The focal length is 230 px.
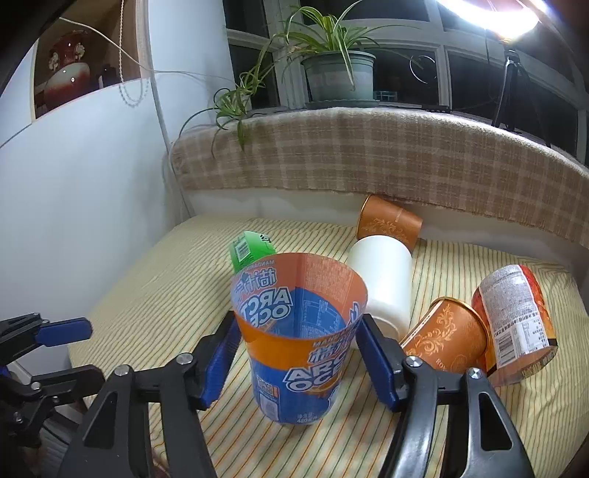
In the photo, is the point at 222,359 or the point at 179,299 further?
the point at 179,299

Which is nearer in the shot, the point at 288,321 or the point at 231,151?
the point at 288,321

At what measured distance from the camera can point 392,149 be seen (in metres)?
0.273

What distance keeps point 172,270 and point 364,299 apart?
1.142ft

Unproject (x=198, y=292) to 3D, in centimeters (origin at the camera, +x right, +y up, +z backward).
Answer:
(-14.0, -5.3, -30.0)

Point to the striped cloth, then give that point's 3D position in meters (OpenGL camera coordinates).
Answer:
(183,272), at (-0.186, -0.028, -0.341)

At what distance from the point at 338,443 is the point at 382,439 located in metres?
0.036

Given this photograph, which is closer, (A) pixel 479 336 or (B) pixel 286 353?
(B) pixel 286 353

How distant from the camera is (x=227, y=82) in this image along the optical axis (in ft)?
1.766

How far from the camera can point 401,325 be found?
163 millimetres

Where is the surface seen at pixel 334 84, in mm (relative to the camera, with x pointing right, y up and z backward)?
(68, 310, -322)

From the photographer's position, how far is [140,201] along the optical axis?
423 millimetres

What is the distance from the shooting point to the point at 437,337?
0.439 ft

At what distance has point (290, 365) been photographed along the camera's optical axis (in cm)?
9.2

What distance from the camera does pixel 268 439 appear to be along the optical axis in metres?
0.142

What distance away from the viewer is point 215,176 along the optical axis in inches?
17.35

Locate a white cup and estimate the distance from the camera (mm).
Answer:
[383, 283], 180 mm

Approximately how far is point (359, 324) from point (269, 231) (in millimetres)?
315

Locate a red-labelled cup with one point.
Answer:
(515,313)

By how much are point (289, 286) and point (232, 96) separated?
0.333 m
